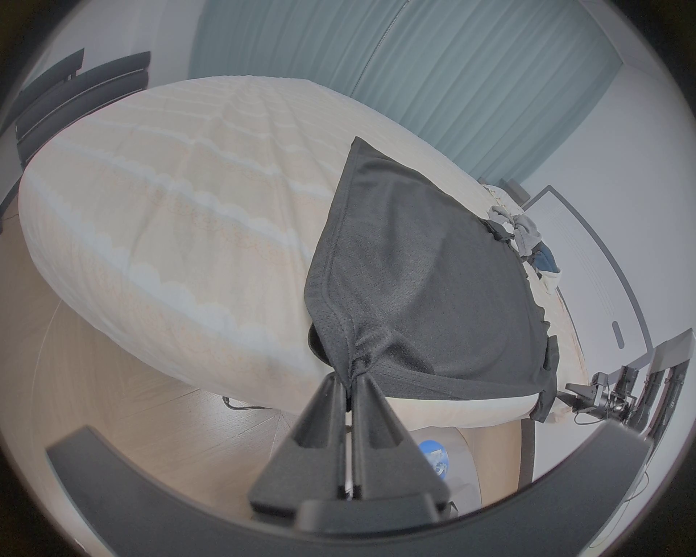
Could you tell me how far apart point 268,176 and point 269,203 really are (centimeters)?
4.4 centimeters
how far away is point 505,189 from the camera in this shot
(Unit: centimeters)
134.4 centimeters
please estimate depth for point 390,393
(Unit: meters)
0.114 meters
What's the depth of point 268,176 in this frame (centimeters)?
16.8 centimeters
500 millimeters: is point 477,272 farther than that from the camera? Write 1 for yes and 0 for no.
0
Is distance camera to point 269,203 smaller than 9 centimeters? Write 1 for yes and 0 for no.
0
